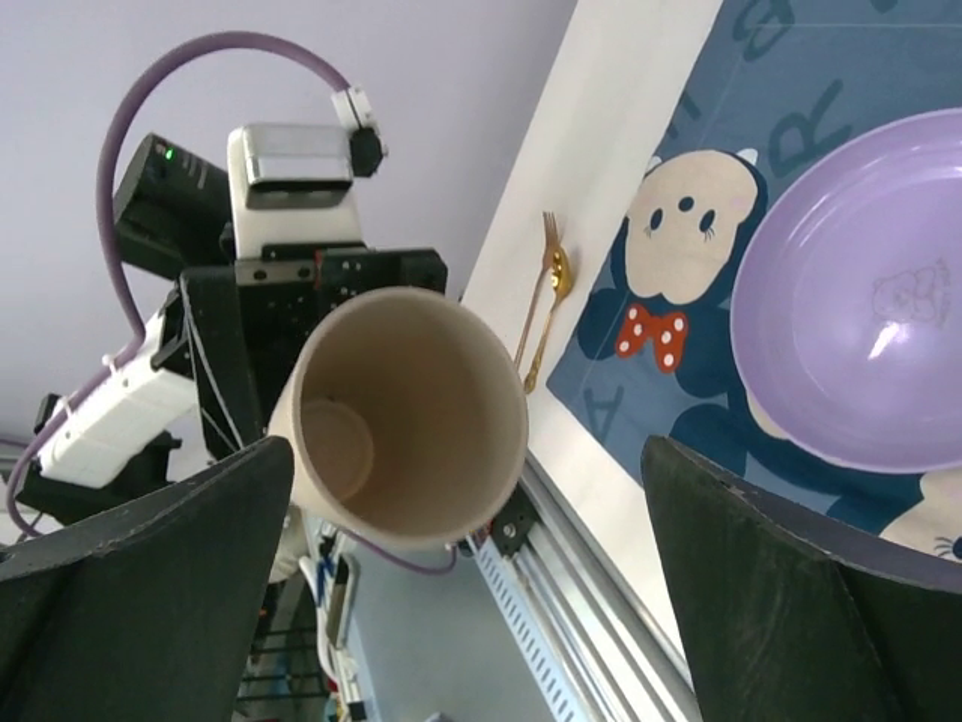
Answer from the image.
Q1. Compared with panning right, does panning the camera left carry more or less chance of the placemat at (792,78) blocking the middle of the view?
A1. less

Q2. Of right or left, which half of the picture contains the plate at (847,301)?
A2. right

